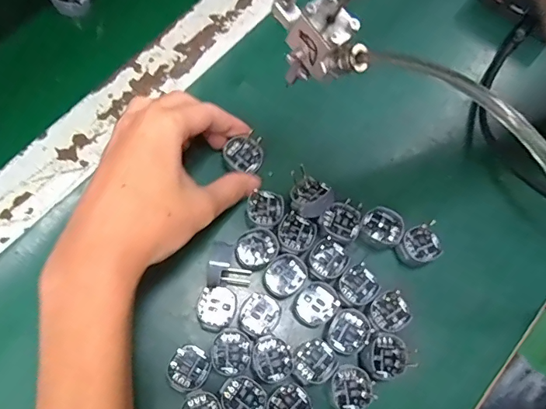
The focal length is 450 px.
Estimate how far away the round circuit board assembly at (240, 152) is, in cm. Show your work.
Opposite edges: (221, 154), (264, 154)
True size ≈ 3.0 cm
Size in the image = 264 − 221 = 43 px
Depth = focal length × true size / size in the image = 450 × 3.0 / 43 = 31.4 cm
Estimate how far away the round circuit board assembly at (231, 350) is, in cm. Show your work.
Opposite edges: (230, 328), (230, 376)
True size ≈ 3.0 cm
Size in the image = 376 − 328 = 48 px
Depth = focal length × true size / size in the image = 450 × 3.0 / 48 = 28.1 cm
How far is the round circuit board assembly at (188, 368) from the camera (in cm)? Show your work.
Opposite edges: (188, 344), (188, 392)
True size ≈ 2.9 cm
Size in the image = 392 − 344 = 48 px
Depth = focal length × true size / size in the image = 450 × 2.9 / 48 = 27.2 cm
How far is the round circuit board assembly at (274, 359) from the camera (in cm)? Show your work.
Opposite edges: (271, 335), (271, 384)
True size ≈ 3.1 cm
Size in the image = 384 − 335 = 49 px
Depth = focal length × true size / size in the image = 450 × 3.1 / 49 = 28.5 cm
